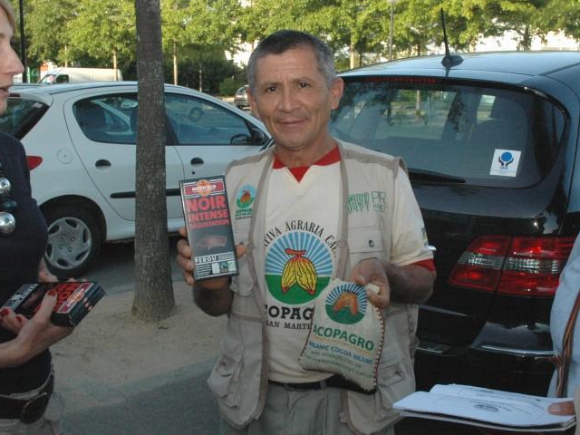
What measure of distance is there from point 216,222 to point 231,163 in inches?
19.3

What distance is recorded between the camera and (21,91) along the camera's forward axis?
23.8 feet

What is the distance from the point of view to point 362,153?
236cm

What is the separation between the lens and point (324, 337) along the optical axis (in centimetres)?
207

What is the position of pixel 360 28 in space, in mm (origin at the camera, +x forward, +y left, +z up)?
(30902, -2840, 7632)

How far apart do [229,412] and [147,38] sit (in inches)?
150

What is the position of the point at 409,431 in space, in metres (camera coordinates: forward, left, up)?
(4.09, -0.65, -1.17)

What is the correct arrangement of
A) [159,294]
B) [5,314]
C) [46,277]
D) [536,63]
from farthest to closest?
[159,294], [536,63], [46,277], [5,314]

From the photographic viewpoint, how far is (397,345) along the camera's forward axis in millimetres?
2327

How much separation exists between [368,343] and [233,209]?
24.5 inches

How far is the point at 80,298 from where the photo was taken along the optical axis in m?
1.92

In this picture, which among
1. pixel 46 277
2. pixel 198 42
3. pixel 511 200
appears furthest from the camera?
pixel 198 42

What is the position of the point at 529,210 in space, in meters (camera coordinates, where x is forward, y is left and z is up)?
(3.31, -1.05, 0.03)

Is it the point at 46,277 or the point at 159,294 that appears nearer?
the point at 46,277

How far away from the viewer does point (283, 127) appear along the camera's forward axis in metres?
2.31

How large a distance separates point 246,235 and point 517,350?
1.57m

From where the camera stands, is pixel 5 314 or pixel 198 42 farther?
pixel 198 42

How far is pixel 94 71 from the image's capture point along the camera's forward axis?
38.4m

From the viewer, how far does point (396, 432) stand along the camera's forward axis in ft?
13.3

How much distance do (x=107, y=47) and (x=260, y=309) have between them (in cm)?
3623

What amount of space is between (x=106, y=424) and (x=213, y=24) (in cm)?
3219

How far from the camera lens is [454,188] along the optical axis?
358 centimetres

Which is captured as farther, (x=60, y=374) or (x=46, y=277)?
(x=60, y=374)
